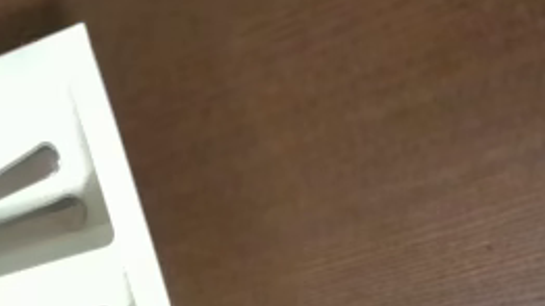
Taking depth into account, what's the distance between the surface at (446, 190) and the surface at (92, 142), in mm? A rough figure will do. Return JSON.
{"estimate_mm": 186}
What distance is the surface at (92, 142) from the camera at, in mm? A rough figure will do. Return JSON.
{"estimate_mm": 337}
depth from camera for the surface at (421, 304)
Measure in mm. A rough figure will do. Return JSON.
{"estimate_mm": 372}
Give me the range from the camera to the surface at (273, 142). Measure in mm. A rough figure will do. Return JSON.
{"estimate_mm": 382}
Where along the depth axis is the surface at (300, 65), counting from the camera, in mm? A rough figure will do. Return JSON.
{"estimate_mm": 380}
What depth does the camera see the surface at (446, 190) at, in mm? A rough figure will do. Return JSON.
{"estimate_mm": 371}
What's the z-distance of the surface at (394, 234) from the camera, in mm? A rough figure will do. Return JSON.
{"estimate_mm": 374}
